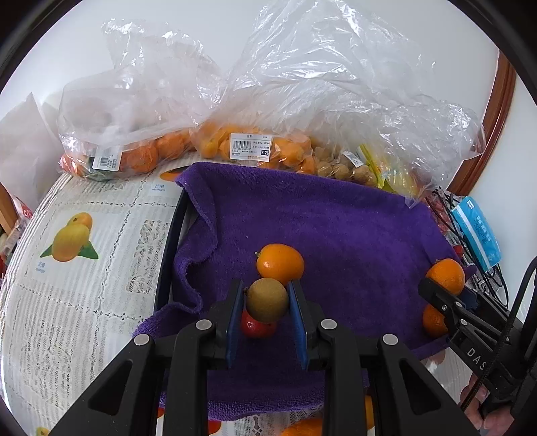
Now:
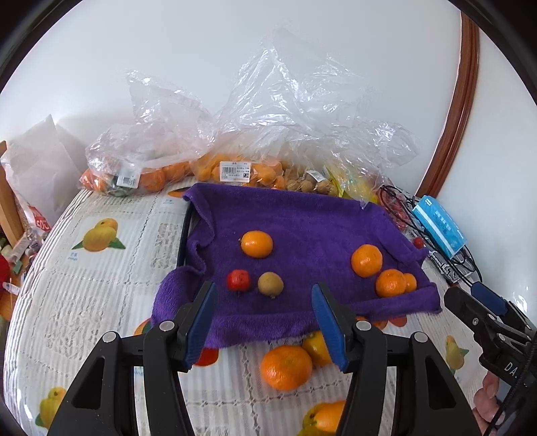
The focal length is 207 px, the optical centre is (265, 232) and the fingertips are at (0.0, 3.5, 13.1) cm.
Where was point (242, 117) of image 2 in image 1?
[265, 66]
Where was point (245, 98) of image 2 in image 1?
[269, 45]
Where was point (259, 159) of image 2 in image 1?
[284, 132]
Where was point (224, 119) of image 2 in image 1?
[236, 74]
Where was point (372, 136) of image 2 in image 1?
[444, 120]
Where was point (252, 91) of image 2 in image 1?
[280, 34]
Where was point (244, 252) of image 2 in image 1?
[261, 273]
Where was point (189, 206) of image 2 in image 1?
[183, 197]
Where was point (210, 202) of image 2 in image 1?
[214, 189]
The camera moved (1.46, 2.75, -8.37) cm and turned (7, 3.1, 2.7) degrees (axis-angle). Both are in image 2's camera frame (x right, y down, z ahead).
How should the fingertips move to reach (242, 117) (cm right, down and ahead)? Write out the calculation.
Match in image 1: (265, 66)
Lens distortion: too large to triangulate
Estimated depth ≈ 21.2 cm
Right of the camera ≈ -2.7 cm
Down from the camera ≈ -13.5 cm
From the fingertips = (right, down, depth) − fingertips = (-2.7, -13.5, 21.2) − (0.0, 3.5, 13.1) = (-2.7, -17.0, 8.1) cm
Between the fingers? no
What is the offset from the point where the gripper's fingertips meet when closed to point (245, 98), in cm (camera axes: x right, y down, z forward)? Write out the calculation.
Match in image 1: (269, 45)
Lens distortion: too large to triangulate
Estimated depth ≈ 22.0 cm
Right of the camera ≈ -2.4 cm
Down from the camera ≈ -16.9 cm
From the fingertips = (right, down, depth) − fingertips = (-2.4, -16.9, 22.0) − (0.0, 3.5, 13.1) = (-2.4, -20.4, 8.9) cm
Between the fingers? no
